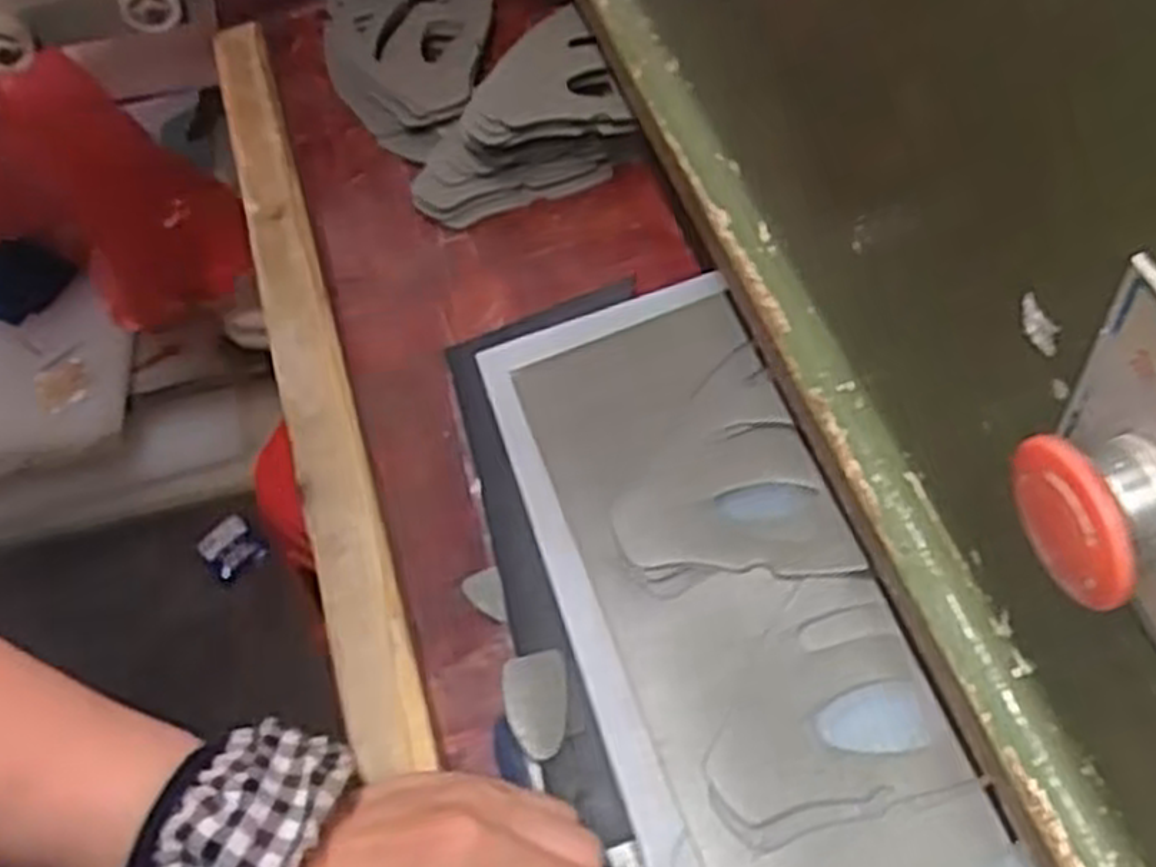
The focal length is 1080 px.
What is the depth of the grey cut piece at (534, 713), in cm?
45.1
